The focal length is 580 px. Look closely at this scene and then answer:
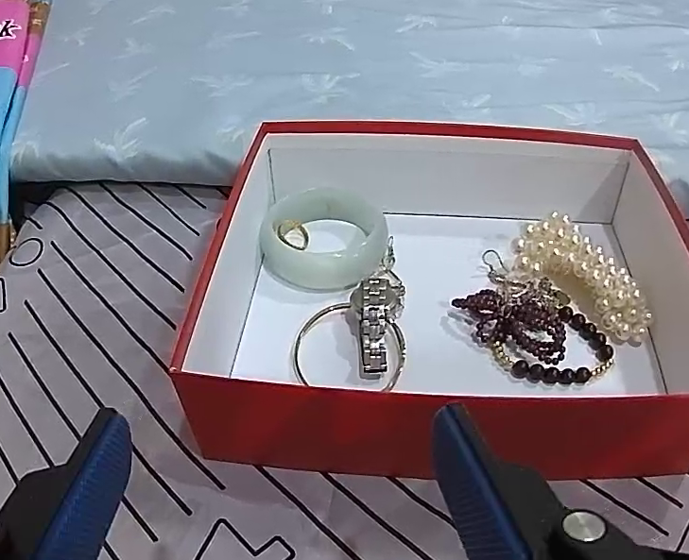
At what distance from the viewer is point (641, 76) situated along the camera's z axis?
0.44 meters

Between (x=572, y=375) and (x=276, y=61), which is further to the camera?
(x=276, y=61)

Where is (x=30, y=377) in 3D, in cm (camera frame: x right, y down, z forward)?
(-16.2, 5.3, 26.9)

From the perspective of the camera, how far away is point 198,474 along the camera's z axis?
239 mm

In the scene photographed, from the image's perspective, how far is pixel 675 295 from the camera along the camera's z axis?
0.26 meters

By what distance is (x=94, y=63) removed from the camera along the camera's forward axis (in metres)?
0.45

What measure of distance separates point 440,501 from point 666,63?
46.4cm

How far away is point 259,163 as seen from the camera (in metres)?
0.32

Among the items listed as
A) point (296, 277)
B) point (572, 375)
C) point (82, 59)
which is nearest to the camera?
point (572, 375)

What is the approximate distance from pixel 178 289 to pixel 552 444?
21.0 centimetres

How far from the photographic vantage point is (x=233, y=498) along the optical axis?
0.760ft

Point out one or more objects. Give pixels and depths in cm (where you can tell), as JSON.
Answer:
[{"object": "folded blue quilt", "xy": [466, 24], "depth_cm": 50.3}, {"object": "pale green bangle", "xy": [323, 249]}, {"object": "thin metal ring", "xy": [314, 340]}, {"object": "pearl bracelet", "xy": [585, 275]}, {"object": "silver watch", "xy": [375, 324], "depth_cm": 28.5}, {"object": "red box", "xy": [340, 428], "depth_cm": 21.2}]

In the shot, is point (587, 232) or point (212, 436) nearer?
point (212, 436)

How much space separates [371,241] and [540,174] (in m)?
0.11

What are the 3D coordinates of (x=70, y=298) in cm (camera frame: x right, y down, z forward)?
(-15.9, 1.2, 31.1)

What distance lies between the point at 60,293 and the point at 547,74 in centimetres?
39.5

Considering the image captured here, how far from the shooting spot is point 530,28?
49.7cm

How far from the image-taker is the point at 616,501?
22.3 centimetres
